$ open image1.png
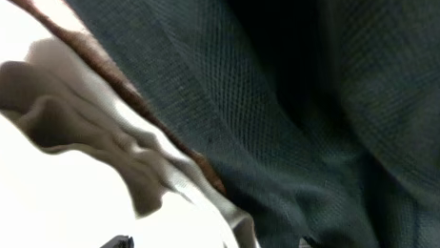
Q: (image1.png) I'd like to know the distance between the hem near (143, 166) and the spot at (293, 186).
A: 4.8 cm.
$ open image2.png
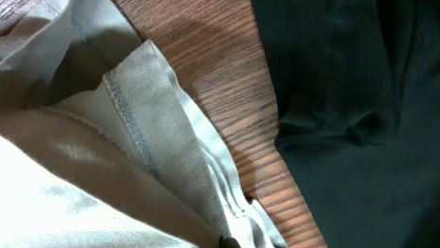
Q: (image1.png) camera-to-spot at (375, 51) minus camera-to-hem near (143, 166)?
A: -3.6 cm.
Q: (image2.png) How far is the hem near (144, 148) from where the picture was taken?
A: 12.4 cm.
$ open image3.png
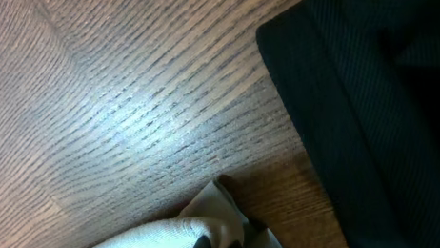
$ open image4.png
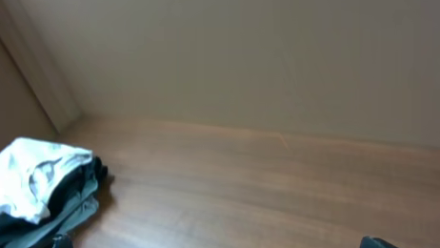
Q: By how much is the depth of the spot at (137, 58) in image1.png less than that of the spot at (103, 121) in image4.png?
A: 93.5 cm.
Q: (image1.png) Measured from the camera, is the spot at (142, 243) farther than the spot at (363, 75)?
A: Yes.
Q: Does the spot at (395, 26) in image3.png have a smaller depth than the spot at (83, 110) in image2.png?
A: Yes.
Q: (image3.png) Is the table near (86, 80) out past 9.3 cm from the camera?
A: Yes.
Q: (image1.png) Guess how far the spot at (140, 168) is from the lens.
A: 10.0 cm.
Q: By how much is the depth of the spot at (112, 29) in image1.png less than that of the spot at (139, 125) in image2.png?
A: 5.1 cm.
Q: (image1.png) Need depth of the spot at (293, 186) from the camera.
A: 8.9 cm.
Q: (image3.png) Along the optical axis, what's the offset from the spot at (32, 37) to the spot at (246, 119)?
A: -2.9 cm.
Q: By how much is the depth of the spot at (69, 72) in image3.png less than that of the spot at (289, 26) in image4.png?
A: 44.1 cm.
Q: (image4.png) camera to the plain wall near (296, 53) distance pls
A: 60.0 cm.
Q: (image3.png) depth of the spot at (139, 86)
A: 12.1 cm.
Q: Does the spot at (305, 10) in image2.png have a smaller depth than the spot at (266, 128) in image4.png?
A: Yes.
